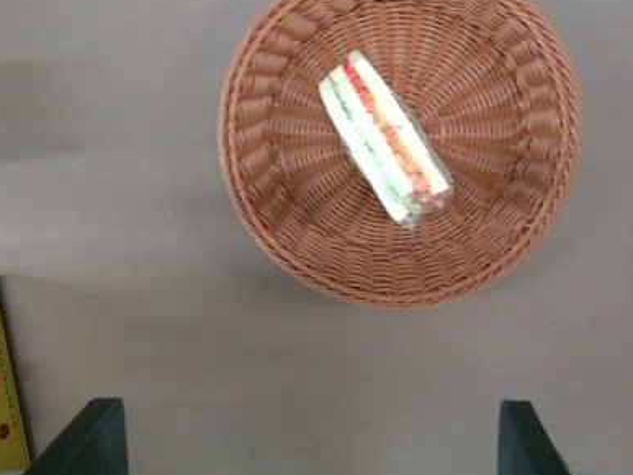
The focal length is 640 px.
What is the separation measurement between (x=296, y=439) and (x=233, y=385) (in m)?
0.087

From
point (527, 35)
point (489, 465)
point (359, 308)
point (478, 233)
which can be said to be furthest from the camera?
point (489, 465)

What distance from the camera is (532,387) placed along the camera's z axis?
24.56 inches

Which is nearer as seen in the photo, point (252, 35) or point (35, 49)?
point (252, 35)

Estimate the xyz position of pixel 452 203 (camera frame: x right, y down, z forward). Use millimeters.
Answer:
(123, -30, 562)

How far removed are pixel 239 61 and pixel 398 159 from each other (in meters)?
0.148

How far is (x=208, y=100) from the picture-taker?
56.3 cm

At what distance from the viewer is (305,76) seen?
0.539 m

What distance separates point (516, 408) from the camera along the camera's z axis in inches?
5.44

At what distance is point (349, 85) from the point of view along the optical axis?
0.507 metres

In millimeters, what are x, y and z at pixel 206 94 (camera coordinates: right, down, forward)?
(-95, -126, 561)

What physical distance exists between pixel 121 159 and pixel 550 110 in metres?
0.377

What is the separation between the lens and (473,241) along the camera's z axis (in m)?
0.560

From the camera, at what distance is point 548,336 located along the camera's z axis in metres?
0.606

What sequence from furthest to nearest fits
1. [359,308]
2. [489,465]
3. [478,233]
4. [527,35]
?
[489,465], [359,308], [478,233], [527,35]

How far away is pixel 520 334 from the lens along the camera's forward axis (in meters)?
0.608

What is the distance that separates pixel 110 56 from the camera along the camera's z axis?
21.94 inches

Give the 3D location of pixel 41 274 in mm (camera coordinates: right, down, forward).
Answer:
(-258, 34, 622)

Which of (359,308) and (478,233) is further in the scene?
(359,308)

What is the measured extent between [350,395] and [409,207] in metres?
0.257

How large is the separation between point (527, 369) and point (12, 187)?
51.7 cm

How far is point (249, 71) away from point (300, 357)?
28.2cm

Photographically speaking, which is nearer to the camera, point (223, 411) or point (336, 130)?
point (336, 130)
